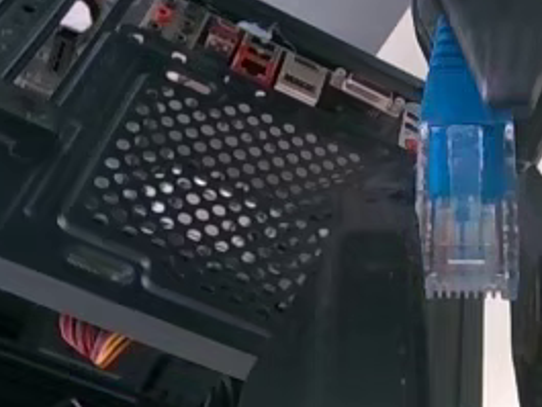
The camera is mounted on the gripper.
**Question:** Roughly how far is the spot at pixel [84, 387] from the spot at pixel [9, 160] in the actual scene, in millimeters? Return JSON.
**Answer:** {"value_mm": 346}

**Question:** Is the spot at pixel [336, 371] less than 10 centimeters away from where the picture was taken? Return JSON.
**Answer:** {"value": true}

